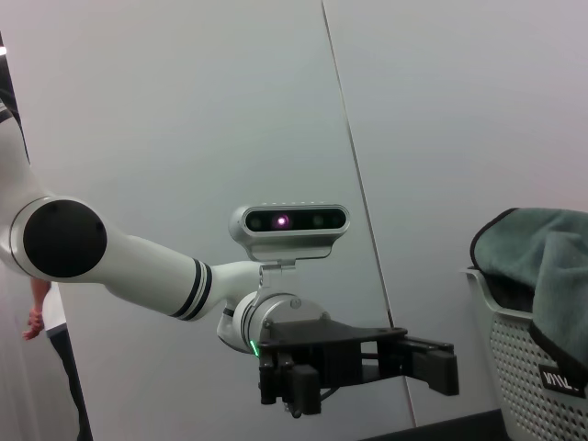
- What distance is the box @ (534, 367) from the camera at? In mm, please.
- 496 millimeters
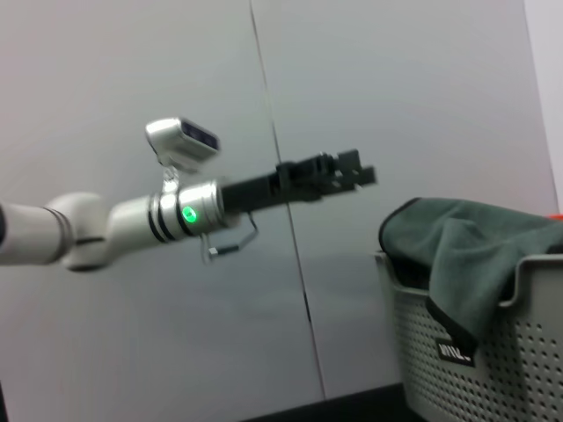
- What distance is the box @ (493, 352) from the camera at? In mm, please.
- 441 millimeters
